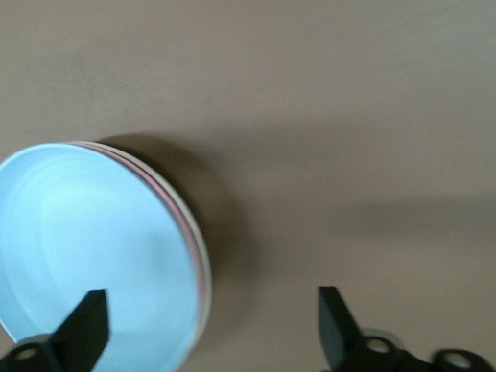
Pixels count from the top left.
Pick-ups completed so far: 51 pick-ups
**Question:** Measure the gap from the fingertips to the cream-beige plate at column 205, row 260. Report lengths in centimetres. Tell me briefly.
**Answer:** Around 9.9cm to the cream-beige plate at column 205, row 260.

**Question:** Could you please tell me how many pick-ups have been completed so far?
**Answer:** So far, 51 pick-ups have been completed.

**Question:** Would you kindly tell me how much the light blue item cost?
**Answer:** I'm sorry, but I can't tell its price from the photo.

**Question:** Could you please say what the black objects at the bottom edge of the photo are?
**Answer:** The gripper's fingers.

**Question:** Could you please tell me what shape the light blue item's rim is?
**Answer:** Round, like a circle.

